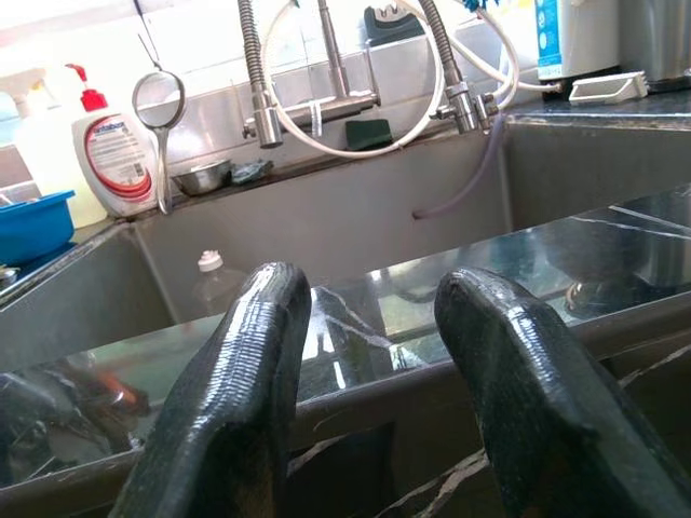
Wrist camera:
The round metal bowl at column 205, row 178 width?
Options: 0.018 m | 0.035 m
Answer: 0.035 m
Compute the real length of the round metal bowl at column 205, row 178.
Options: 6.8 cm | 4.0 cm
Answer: 6.8 cm
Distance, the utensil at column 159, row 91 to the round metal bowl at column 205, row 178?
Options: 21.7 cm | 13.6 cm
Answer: 13.6 cm
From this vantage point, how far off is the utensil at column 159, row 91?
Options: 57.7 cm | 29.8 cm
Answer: 57.7 cm
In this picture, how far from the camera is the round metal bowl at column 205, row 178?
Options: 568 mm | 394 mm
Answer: 568 mm
